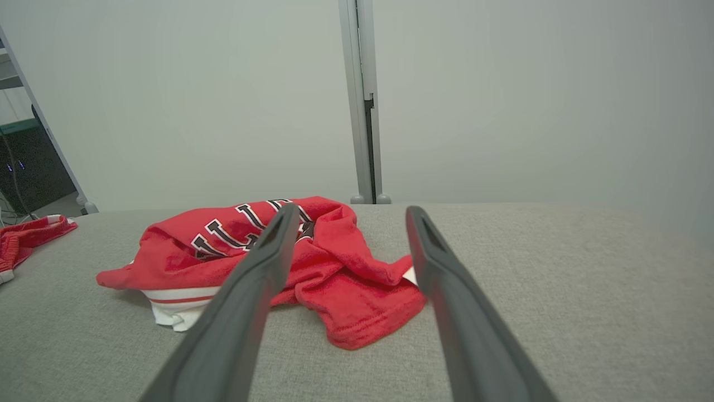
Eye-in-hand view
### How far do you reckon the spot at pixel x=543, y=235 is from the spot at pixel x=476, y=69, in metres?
0.394 m

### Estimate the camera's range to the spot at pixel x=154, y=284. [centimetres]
22.9 cm

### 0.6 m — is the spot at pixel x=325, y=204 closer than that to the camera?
Yep

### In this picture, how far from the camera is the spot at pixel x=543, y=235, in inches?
12.4 in

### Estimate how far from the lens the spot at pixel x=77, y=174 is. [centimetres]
88.1 cm

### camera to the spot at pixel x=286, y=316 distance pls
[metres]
0.238 m

